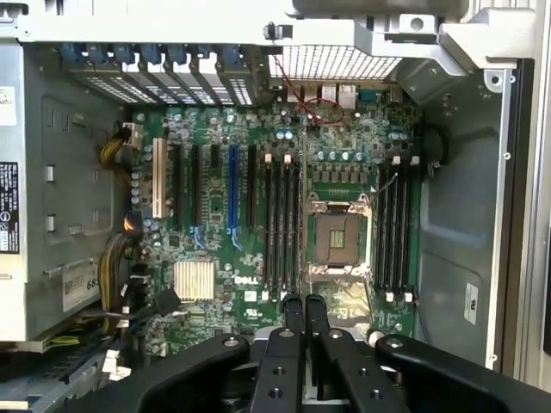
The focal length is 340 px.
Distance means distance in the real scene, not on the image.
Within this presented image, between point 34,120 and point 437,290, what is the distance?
372 millimetres

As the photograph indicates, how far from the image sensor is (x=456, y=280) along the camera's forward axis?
0.29m

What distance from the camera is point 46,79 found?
25.1 centimetres

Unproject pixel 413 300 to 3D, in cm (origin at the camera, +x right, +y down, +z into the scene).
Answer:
(15.2, 9.9, 36.9)

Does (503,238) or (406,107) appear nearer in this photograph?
(503,238)

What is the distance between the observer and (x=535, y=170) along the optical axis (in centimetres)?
22.1

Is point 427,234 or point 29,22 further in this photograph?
point 427,234

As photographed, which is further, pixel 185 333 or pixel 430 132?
pixel 185 333

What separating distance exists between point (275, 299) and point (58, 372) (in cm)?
21.6

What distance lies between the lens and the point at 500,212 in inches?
8.90

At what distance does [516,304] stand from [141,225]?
0.35 m

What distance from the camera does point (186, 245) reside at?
38.4 centimetres

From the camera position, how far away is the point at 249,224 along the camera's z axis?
0.38 metres

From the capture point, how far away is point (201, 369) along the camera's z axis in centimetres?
8.9

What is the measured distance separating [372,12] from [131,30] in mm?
280

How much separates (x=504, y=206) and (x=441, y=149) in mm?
122

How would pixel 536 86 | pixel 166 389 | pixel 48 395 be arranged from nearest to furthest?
pixel 166 389
pixel 536 86
pixel 48 395

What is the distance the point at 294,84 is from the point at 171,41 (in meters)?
0.15

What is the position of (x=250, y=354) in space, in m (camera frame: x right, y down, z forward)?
(-0.008, 0.044, 0.103)

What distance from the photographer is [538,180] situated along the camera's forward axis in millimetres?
222

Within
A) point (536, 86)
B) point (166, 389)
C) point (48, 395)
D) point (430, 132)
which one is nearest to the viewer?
point (166, 389)

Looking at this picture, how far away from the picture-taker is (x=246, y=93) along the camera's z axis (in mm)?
319

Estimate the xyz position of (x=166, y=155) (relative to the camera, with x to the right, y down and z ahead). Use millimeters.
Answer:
(-120, -61, 376)
